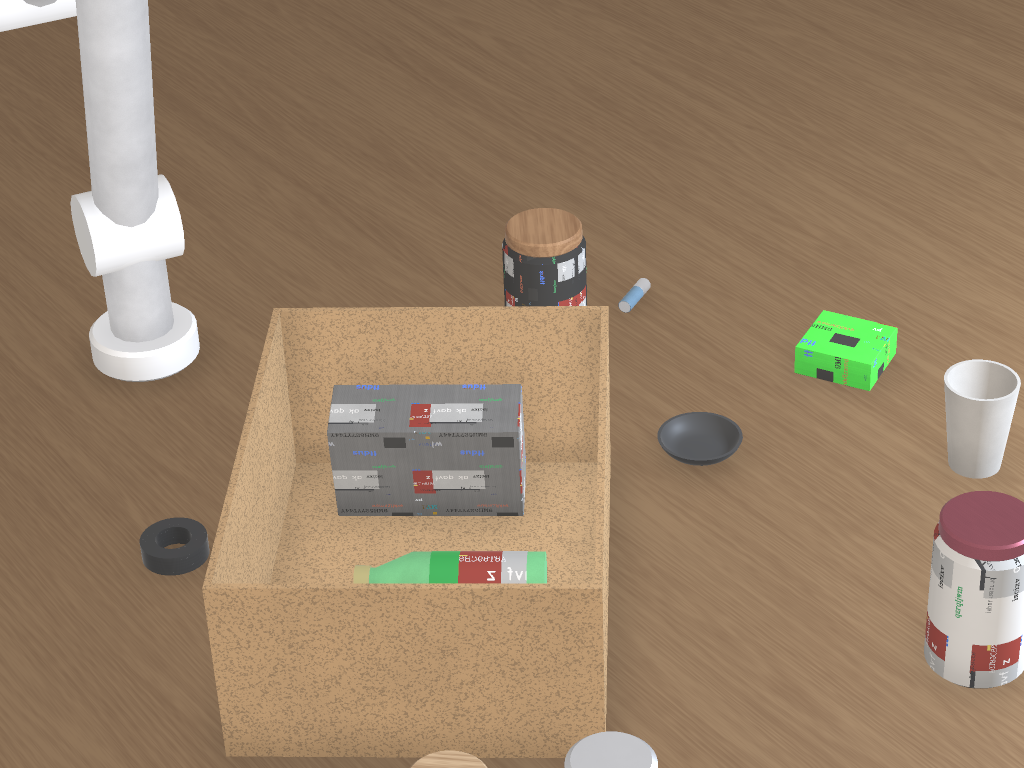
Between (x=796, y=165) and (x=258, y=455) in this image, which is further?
(x=796, y=165)

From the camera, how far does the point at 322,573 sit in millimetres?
1968

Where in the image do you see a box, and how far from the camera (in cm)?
(428, 450), 197.5 cm

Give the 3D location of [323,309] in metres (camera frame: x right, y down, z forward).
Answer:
(-0.169, -0.067, 2.016)

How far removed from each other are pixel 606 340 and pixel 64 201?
86.0 cm

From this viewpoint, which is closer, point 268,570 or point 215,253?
point 268,570

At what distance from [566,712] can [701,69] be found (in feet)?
4.07

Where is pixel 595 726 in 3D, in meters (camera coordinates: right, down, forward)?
(0.065, 0.266, 1.747)

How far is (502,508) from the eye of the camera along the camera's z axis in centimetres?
202.1

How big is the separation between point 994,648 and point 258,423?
63.3 cm

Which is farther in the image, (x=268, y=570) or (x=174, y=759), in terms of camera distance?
(x=268, y=570)

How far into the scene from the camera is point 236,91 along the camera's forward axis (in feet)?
9.11

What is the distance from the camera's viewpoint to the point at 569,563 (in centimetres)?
196.7

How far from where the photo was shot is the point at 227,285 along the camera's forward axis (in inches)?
94.06

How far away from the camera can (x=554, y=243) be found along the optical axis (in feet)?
7.03

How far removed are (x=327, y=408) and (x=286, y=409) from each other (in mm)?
41

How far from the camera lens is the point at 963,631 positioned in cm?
178.2

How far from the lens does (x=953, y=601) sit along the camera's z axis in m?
1.77
